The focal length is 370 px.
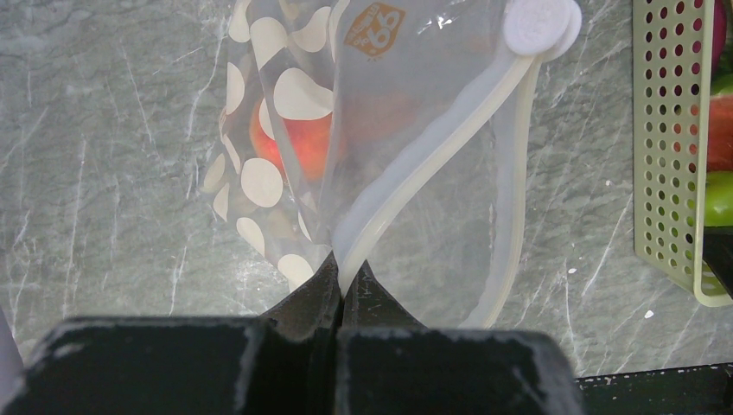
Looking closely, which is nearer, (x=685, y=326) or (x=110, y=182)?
(x=110, y=182)

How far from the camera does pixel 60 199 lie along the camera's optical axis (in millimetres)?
352

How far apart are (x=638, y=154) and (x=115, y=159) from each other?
488 mm

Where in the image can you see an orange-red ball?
(294, 143)

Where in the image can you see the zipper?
(432,164)

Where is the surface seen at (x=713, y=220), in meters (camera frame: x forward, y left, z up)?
(0.313, -0.296, -0.009)

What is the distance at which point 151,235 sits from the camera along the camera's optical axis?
1.193 feet

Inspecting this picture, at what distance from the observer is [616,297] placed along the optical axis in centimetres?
39.5

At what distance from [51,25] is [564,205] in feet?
1.61

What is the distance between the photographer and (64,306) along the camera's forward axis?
1.248ft

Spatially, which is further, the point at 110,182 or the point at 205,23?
the point at 110,182

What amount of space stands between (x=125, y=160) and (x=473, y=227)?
0.34m

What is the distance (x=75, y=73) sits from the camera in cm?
32.4

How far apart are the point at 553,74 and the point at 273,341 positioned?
37.3cm

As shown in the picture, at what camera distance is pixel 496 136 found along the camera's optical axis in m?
0.34

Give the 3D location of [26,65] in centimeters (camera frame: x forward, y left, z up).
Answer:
(32.1, 29.5, 12.6)

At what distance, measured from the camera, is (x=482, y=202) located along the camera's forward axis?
36.4 cm

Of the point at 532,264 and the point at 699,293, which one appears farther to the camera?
the point at 532,264

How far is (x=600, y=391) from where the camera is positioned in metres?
0.42
